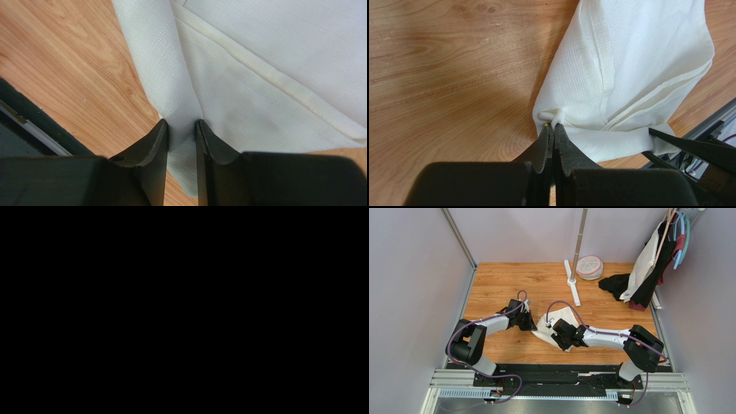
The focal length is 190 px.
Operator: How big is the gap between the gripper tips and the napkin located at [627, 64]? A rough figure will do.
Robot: 10 cm.
